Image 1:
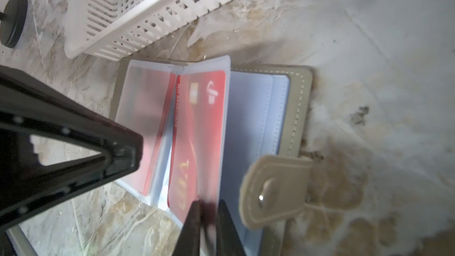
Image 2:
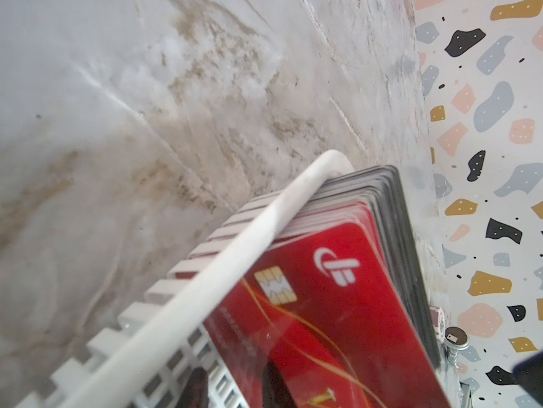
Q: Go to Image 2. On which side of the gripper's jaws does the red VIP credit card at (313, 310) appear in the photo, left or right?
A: Right.
